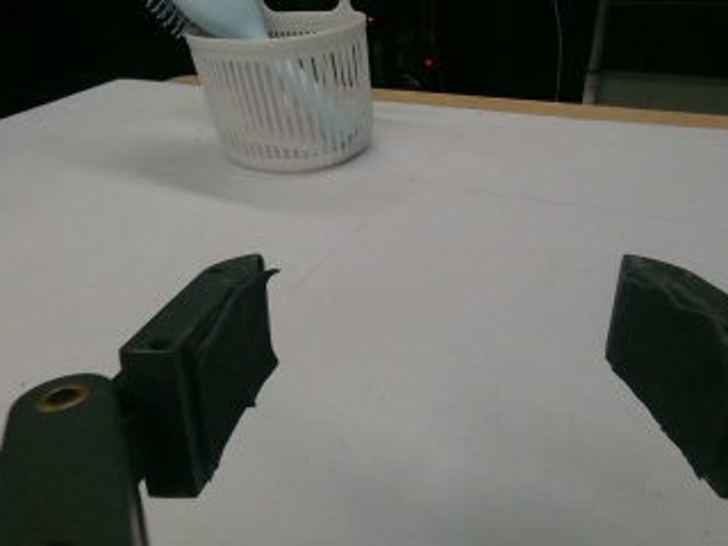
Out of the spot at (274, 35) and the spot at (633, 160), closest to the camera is the spot at (633, 160).
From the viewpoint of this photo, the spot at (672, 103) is 138.2 centimetres away.
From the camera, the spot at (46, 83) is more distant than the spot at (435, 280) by 60.0 centimetres.
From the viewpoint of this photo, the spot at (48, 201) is 37.5 centimetres away.
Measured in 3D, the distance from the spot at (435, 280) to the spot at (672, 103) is 151.7 centimetres.
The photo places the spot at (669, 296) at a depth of 8.0 centimetres.
